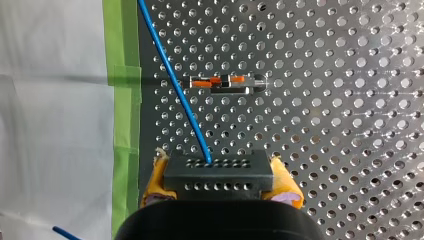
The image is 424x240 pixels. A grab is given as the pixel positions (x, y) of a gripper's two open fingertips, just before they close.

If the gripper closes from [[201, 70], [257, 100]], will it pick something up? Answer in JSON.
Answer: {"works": true}

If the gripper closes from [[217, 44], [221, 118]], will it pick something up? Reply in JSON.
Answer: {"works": true}

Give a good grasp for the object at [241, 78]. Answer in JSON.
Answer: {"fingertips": [[228, 60], [231, 102]]}

